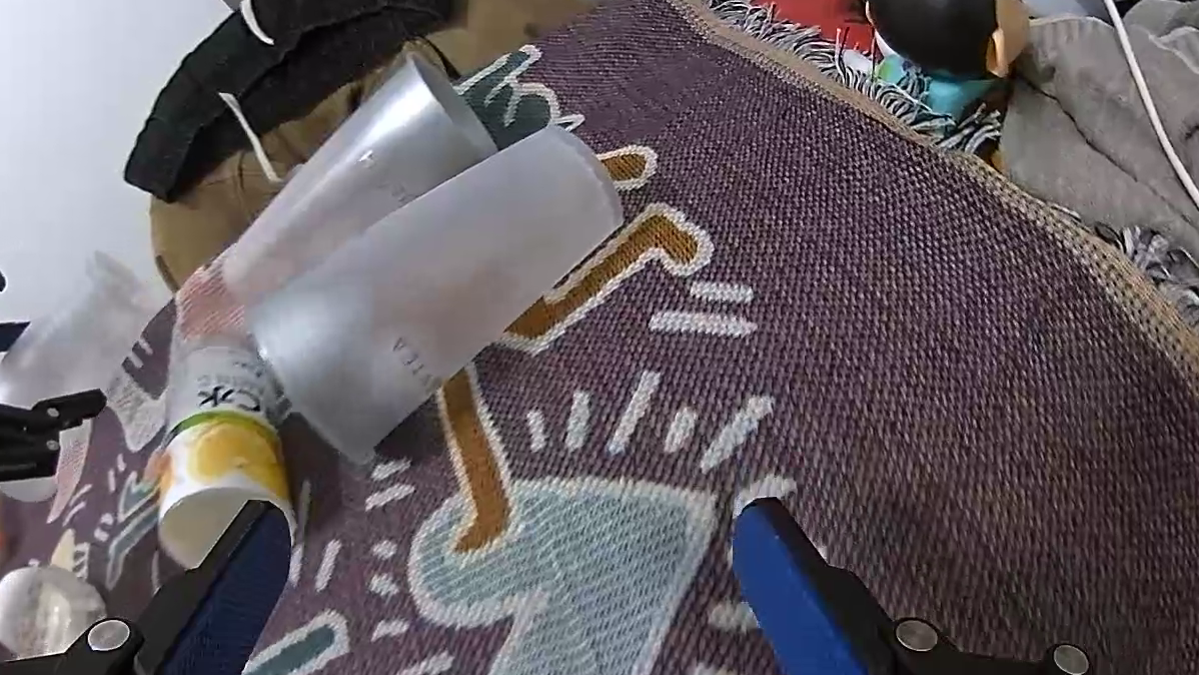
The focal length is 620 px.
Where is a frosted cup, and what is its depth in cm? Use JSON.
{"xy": [358, 340], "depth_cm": 22.5}
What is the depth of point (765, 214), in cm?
23.4
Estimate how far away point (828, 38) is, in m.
0.273
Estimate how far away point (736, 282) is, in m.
0.223
